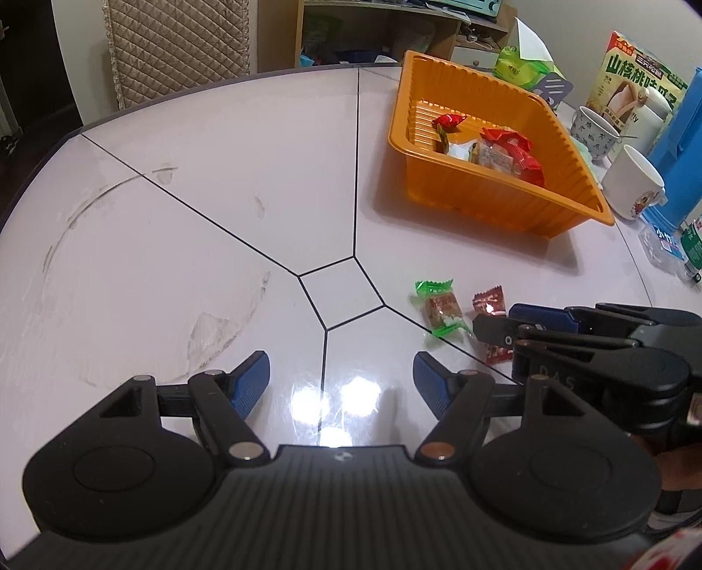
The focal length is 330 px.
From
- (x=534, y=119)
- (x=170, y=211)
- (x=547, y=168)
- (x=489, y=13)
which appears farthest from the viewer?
(x=489, y=13)

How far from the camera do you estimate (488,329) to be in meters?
0.187

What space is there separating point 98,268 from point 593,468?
11.78 inches

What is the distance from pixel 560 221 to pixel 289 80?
0.387 m

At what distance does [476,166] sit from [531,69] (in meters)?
0.475

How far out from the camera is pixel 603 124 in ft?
1.290

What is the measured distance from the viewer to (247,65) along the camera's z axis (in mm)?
830

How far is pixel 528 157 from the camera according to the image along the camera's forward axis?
0.909 feet

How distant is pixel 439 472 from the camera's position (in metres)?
0.053

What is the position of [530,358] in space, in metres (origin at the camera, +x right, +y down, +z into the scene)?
(0.089, 0.039, 0.133)

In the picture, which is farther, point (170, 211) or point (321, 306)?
point (170, 211)

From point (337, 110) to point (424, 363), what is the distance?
335 mm

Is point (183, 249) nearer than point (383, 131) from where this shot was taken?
Yes

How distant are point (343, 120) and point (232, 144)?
13.0 centimetres

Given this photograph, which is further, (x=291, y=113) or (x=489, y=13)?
(x=489, y=13)

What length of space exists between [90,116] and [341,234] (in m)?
1.264

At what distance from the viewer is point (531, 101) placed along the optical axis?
35.8cm

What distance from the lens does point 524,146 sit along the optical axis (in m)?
0.335

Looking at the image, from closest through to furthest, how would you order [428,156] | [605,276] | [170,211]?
[428,156] → [170,211] → [605,276]

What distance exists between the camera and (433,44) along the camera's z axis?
96.3 centimetres

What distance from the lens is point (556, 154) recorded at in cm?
30.4

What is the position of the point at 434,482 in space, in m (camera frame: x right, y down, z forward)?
(0.017, 0.038, 0.050)

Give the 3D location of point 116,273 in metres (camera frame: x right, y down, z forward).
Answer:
(-0.174, -0.003, 0.208)
